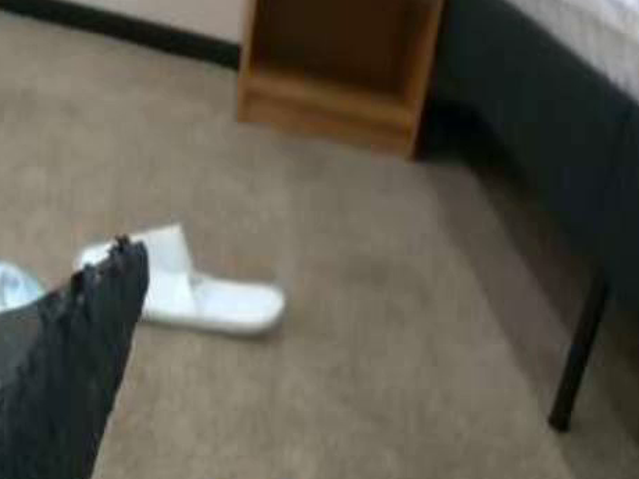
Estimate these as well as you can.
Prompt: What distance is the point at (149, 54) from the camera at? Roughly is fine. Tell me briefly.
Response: Estimated at 169 cm.

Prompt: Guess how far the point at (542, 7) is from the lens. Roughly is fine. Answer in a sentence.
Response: That's 104 cm.

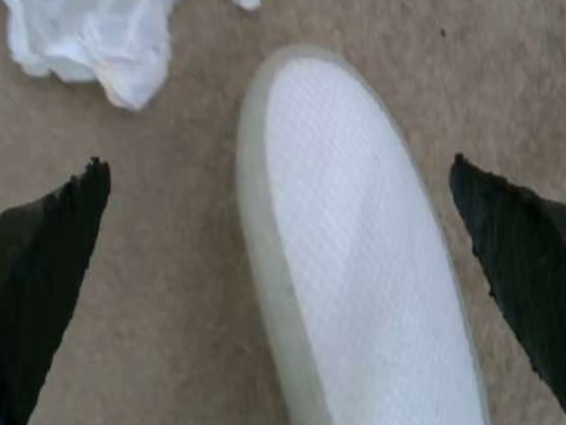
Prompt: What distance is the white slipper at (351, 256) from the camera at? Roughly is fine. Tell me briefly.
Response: Estimated at 15 cm.

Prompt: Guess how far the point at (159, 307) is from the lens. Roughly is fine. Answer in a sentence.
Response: That's 17 cm.

